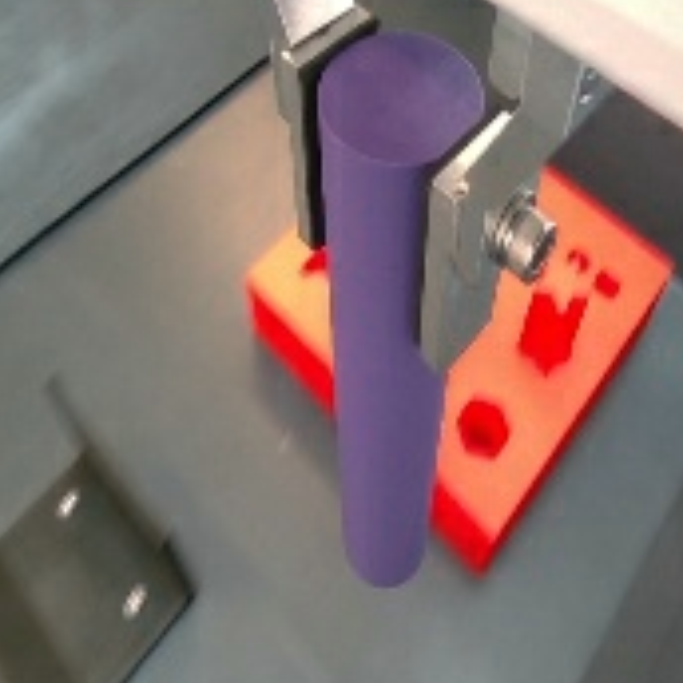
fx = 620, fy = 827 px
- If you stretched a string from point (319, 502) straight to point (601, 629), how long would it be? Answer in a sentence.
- Going straight from point (319, 502) to point (601, 629) covers 19.7 cm.
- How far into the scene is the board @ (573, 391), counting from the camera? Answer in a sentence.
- Measured from the camera, the board @ (573, 391) is 41.2 cm away.
